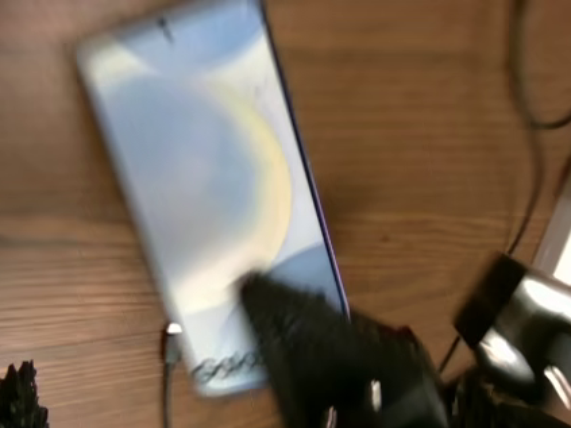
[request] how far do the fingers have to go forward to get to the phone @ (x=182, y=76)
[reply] 11.0 centimeters along the approach axis.
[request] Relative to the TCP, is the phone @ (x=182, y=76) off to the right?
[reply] No.
